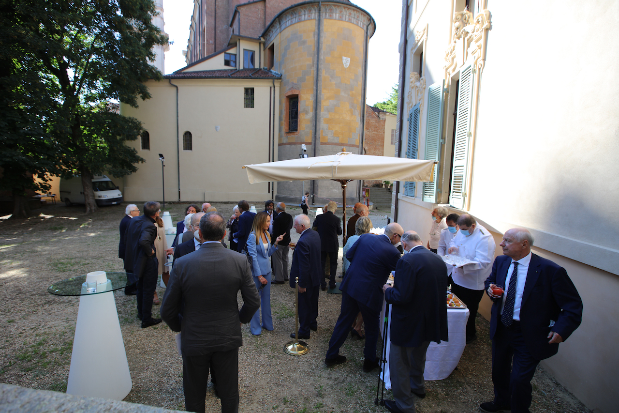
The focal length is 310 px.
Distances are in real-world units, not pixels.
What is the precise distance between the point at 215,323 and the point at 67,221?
16716mm

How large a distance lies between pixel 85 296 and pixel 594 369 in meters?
5.11

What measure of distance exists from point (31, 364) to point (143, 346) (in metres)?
1.24

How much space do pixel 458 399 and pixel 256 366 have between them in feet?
7.57

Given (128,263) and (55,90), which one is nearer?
(128,263)

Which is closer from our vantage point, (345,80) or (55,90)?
(55,90)

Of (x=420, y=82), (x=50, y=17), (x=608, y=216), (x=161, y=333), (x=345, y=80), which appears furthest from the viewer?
(x=345, y=80)

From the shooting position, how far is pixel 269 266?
14.8 feet

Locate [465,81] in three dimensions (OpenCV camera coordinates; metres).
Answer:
(3.07, -2.46, 6.15)

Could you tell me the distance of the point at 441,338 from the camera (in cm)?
307

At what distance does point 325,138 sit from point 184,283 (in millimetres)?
19289

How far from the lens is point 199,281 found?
2.40 meters

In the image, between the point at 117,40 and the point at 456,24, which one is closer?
the point at 456,24

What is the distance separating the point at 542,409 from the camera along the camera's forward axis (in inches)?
124

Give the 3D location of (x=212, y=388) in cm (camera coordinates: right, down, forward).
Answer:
(-109, 204, 351)

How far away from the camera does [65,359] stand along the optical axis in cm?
397

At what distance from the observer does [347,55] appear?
20719 mm

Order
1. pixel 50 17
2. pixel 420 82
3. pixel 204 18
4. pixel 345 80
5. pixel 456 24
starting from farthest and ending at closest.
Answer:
pixel 204 18 > pixel 345 80 > pixel 50 17 > pixel 420 82 > pixel 456 24

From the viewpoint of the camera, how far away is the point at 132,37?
1636 centimetres

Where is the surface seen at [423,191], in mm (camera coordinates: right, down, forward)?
(2897, -369, 7949)

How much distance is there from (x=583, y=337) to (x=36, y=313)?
779 cm

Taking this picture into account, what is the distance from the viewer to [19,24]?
12.4 m

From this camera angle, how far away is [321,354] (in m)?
4.14
